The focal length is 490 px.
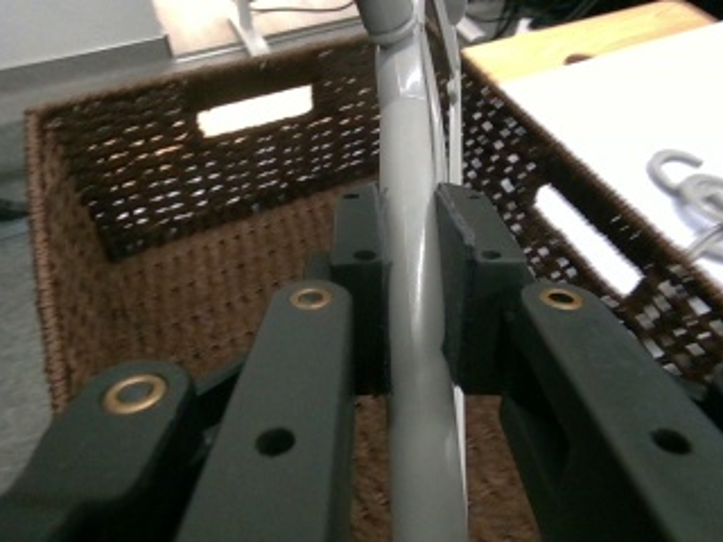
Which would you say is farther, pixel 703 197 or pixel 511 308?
pixel 703 197

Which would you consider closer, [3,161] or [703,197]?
[703,197]

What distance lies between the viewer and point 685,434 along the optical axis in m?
0.05

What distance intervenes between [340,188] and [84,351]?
0.24 metres

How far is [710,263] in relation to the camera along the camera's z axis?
37.3 cm

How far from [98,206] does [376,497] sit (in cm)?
25.2

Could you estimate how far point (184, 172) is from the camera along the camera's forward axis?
0.34 meters

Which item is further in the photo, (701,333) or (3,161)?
(3,161)

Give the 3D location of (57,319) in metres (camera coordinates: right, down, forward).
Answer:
(-0.119, 0.019, 0.195)

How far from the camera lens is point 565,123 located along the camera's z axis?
1.531ft

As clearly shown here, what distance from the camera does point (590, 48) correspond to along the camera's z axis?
0.59 metres

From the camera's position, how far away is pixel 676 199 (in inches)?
16.24

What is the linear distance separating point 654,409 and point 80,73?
1753mm

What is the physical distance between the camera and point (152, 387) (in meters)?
0.07

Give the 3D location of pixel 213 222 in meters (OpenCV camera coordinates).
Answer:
(-0.111, -0.037, 0.373)

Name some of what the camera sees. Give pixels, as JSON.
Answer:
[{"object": "hanger", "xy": [412, 226]}]

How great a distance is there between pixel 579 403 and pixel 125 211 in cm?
34.2

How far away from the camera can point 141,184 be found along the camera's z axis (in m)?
0.33
